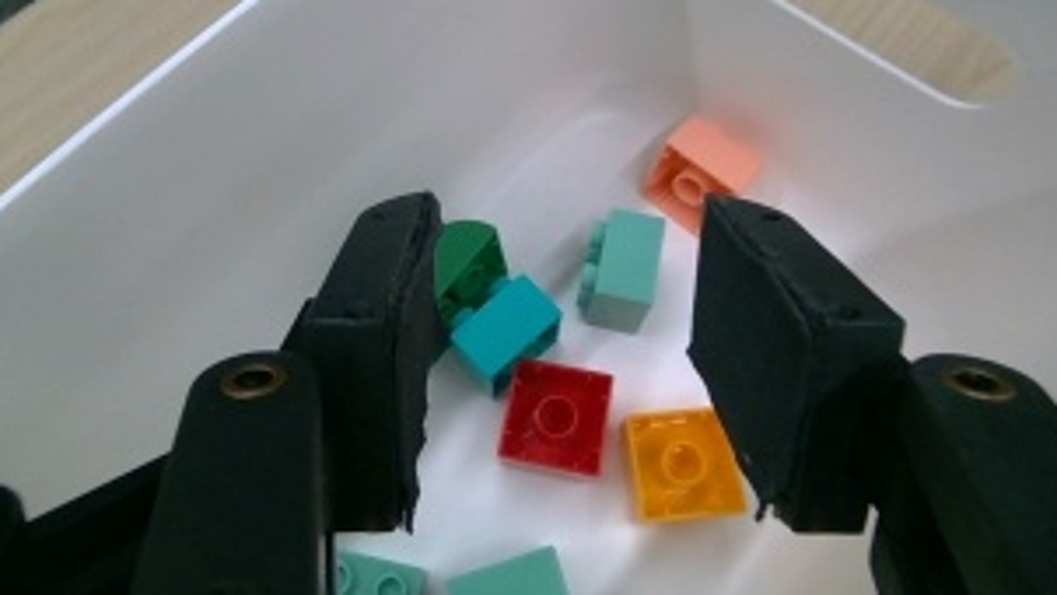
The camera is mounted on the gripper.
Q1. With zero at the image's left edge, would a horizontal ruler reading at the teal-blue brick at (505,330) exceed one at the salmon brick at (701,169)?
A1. No.

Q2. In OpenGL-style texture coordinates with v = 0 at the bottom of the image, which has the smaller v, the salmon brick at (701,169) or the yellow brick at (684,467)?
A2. The yellow brick.

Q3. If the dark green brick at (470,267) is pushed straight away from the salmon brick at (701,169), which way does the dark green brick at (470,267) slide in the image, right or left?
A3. Left.

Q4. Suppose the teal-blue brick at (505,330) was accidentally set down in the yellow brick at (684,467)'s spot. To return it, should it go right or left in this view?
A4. Left.

